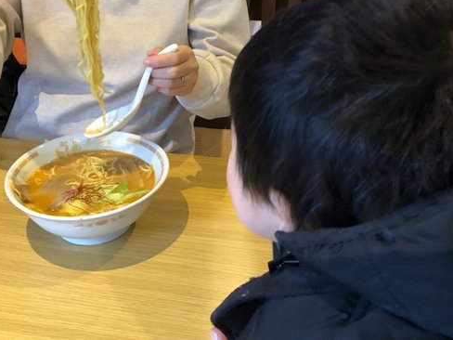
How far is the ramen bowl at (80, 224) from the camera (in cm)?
102.9
